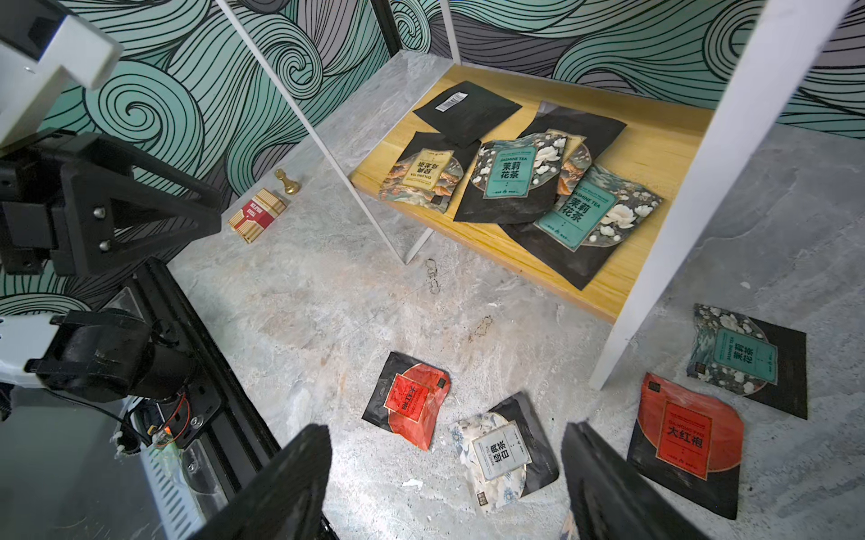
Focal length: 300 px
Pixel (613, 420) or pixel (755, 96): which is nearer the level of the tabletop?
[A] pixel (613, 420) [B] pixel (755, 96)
[A]
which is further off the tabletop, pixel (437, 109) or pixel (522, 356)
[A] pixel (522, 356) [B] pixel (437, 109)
[B]
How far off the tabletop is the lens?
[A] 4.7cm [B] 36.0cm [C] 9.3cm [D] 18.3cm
[B]
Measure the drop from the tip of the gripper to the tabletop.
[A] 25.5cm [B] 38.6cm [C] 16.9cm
[A]
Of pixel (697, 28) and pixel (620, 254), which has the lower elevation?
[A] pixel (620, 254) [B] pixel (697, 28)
[B]
